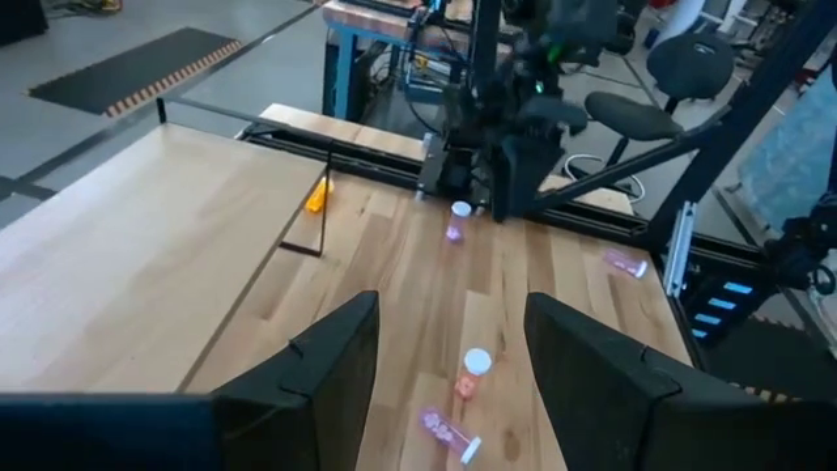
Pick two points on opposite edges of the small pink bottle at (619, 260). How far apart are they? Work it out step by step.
Physical span ≈ 6.8 cm
Edges: (605, 255), (645, 271)
Span in the image = √((645 - 605)² + (271 - 255)²) = 43 px
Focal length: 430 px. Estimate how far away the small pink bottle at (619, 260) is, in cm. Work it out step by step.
Distance from the camera = focal length × physical span / span in the image = 430 × 6.8 / 43 = 68.0 cm
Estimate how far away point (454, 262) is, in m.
0.628
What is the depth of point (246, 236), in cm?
37.9
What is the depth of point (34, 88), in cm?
227.7
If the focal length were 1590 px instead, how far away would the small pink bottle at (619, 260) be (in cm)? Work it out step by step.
Distance from the camera = focal length × physical span / span in the image = 1590 × 6.8 / 43 = 251.4 cm
